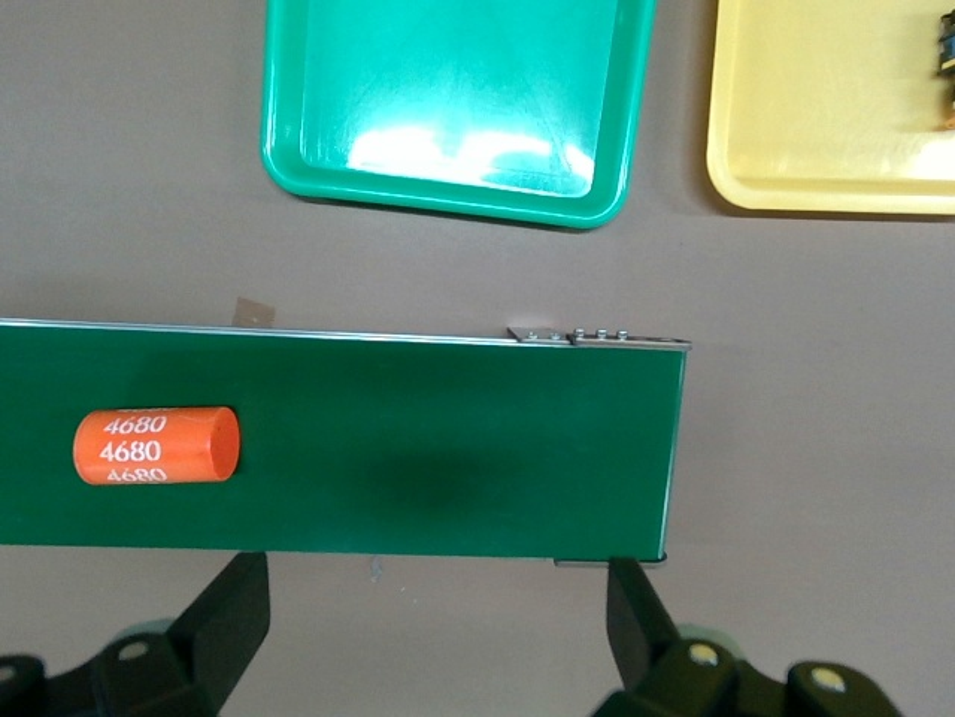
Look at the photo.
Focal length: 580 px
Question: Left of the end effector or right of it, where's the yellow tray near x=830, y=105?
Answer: Right

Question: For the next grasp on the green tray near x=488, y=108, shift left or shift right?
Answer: Right

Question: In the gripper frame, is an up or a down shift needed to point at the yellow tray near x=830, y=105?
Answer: Up

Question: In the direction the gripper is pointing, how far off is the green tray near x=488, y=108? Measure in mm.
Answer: 271 millimeters

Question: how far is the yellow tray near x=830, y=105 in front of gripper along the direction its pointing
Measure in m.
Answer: 0.276 meters

